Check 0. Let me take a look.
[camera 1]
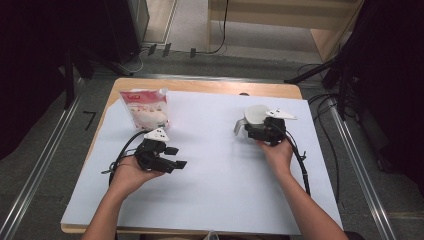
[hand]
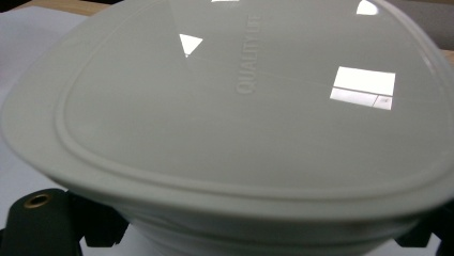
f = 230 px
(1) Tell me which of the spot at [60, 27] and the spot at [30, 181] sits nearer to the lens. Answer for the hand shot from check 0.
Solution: The spot at [30, 181].
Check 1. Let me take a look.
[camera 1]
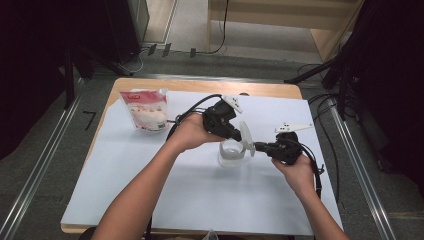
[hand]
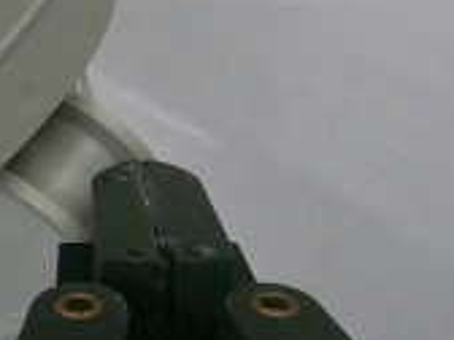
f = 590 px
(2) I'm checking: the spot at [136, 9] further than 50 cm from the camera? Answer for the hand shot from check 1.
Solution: no
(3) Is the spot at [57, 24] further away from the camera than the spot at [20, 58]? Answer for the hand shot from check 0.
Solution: yes
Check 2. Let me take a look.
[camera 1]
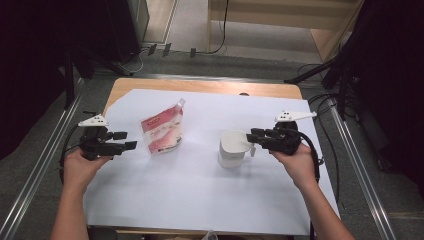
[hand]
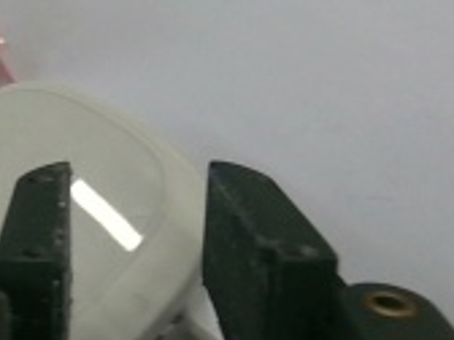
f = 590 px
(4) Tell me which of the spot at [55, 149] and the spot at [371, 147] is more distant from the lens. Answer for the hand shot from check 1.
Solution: The spot at [371, 147] is the more distant one.
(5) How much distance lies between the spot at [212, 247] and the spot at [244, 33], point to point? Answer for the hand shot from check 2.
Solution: Roughly 25.0 cm in a straight line.
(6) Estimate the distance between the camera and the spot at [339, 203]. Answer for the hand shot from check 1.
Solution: That's 19.0 cm.
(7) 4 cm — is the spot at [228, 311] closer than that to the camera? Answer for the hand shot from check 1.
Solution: no
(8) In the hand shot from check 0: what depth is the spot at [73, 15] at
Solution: The spot at [73, 15] sits about 38.1 cm away.
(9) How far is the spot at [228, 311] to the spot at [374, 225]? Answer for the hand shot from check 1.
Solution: They're about 12.0 cm apart.
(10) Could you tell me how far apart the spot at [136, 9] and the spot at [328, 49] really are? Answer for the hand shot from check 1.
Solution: approx 7.7 cm
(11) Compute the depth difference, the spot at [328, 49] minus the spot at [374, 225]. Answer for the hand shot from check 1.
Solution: 3.6 cm more distance.
